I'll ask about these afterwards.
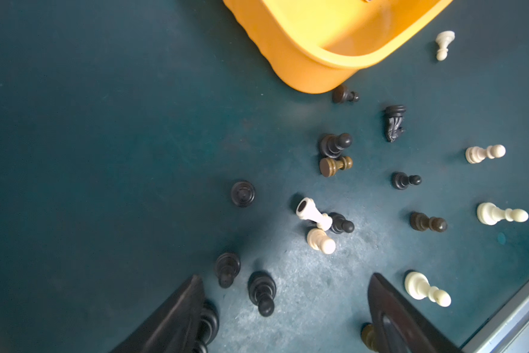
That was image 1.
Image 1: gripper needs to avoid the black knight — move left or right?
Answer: left
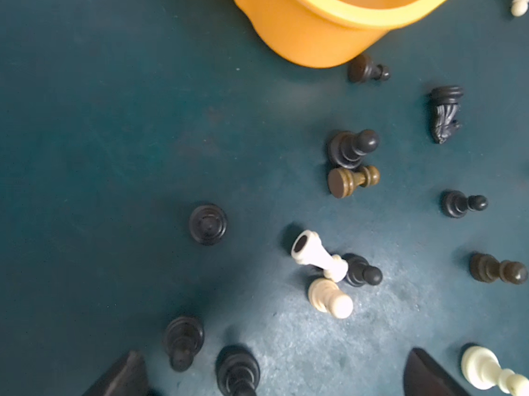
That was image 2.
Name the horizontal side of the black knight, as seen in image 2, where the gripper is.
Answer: left
